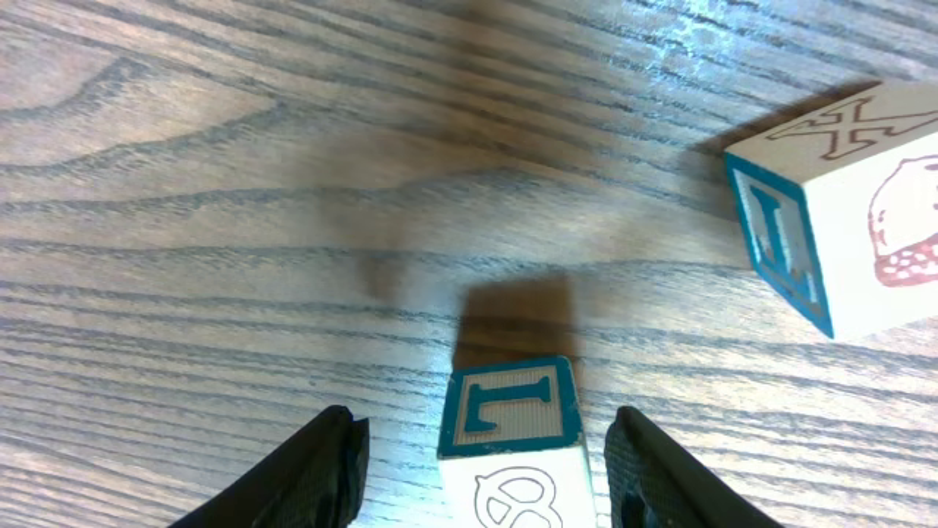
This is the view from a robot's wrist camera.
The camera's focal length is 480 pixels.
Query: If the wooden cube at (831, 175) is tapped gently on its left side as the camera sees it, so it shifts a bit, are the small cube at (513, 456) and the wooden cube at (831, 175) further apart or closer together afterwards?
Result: Further apart.
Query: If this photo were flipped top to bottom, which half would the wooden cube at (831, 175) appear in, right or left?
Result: Right.
